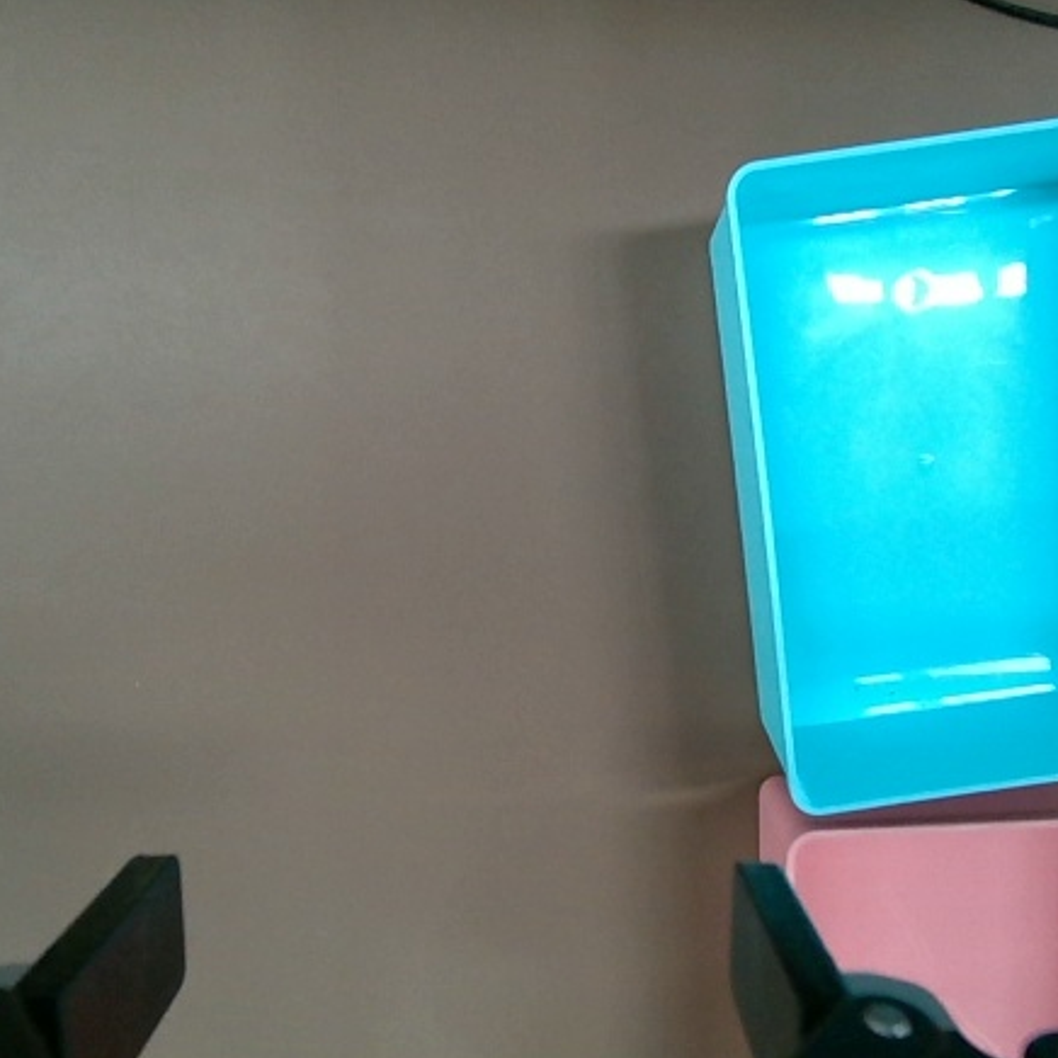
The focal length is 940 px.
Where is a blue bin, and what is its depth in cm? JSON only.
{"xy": [988, 343], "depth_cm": 53.7}
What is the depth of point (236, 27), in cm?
51.9
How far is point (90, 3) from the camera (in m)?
0.52
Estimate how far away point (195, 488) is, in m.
0.55
